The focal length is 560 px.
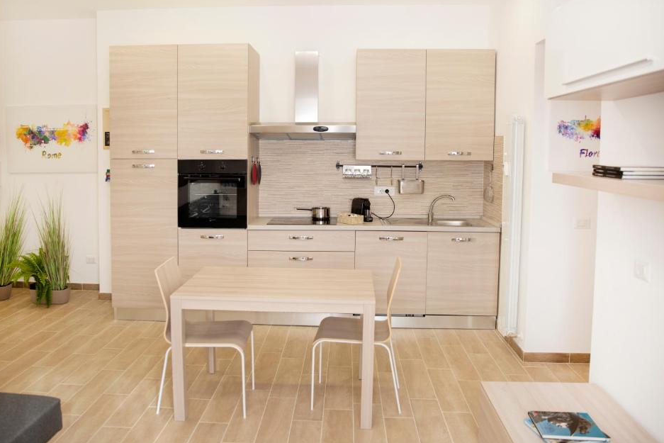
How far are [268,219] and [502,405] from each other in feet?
10.1

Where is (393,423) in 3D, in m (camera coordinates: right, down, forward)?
(0.34, 1.12, 3.13)

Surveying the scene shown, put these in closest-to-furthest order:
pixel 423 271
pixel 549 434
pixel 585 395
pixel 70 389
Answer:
pixel 549 434 < pixel 585 395 < pixel 70 389 < pixel 423 271

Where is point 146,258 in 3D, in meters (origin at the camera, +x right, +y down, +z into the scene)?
(-1.63, 0.32, 4.89)

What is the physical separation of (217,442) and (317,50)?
11.7ft

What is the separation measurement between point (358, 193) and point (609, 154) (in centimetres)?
284

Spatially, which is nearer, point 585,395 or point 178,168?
point 585,395

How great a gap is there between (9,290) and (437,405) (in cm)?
446

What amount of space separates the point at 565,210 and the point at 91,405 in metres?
3.38

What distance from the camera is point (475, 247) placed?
4723 mm

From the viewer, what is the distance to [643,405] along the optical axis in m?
2.45

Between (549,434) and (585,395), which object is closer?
(549,434)

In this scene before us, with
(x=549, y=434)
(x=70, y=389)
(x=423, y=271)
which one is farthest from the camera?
(x=423, y=271)

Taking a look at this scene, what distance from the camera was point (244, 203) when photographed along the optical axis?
15.7ft

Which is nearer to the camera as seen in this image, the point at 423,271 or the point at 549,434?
the point at 549,434

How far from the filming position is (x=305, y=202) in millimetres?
5366

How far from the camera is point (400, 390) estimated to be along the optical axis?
3.56 metres

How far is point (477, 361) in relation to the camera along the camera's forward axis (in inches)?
161

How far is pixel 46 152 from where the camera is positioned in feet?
18.9

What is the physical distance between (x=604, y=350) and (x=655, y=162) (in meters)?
1.01

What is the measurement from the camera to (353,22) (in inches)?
204

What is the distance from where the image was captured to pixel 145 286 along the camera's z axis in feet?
16.1

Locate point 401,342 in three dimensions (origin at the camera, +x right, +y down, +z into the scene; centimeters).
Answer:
(56, 97, 450)
